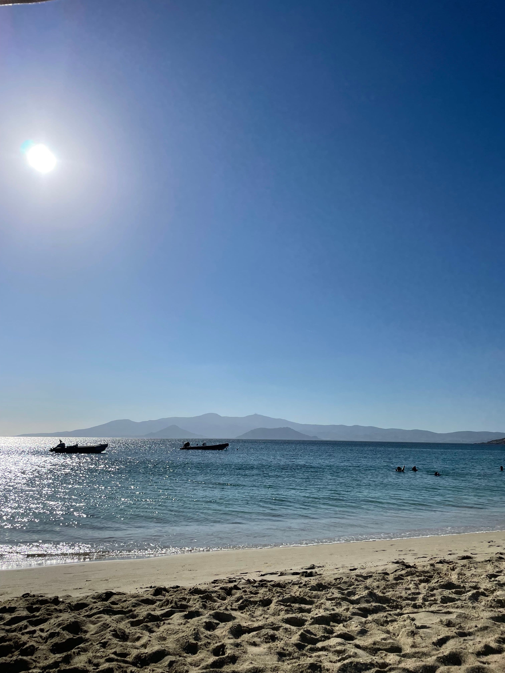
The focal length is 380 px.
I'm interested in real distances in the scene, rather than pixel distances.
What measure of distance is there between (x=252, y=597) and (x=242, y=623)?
1.12 m

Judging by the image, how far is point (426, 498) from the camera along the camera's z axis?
80.2 ft

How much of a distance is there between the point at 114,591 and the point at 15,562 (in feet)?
15.8

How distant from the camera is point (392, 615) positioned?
18.8 feet

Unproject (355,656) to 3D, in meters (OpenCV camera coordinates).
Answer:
(1.19, 3.70, 4.41)

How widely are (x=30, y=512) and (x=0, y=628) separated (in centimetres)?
1576

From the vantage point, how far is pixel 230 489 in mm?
26547

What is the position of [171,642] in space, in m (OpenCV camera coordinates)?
(-1.00, 3.80, 4.74)

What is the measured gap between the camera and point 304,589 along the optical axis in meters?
6.88

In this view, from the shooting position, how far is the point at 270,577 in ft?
27.0

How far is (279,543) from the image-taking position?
12.7m

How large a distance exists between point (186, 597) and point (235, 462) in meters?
57.3

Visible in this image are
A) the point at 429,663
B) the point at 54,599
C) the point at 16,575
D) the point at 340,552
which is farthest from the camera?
the point at 340,552

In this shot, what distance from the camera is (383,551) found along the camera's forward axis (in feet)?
37.0

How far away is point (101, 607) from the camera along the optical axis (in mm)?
5930

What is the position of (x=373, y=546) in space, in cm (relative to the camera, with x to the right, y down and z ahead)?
(379, 659, 1196)

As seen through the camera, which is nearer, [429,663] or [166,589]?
[429,663]

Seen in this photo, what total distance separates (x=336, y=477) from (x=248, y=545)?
2753 cm

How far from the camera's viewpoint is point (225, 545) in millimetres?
12367

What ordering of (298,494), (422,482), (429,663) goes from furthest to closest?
1. (422,482)
2. (298,494)
3. (429,663)

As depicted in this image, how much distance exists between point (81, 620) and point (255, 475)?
3520cm

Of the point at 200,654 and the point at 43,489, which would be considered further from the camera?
the point at 43,489

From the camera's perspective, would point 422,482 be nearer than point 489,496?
No
